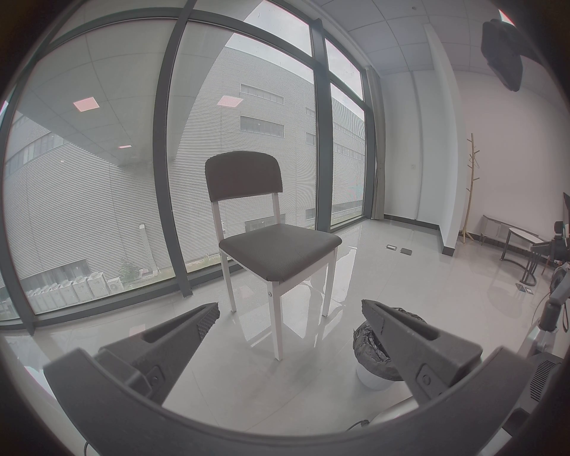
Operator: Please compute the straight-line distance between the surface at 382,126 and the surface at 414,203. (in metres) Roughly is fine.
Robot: The distance is about 1.48 metres.
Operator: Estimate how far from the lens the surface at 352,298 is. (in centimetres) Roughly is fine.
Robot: Estimated at 84 centimetres.
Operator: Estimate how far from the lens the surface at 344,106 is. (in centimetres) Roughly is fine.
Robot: Roughly 175 centimetres from the viewpoint.
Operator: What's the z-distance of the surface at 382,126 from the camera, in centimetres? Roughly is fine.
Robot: The surface at 382,126 sits about 210 centimetres away.
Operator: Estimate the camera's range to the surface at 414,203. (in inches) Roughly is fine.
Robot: About 88 inches.
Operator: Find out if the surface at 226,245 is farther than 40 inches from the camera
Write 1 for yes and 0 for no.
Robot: 0
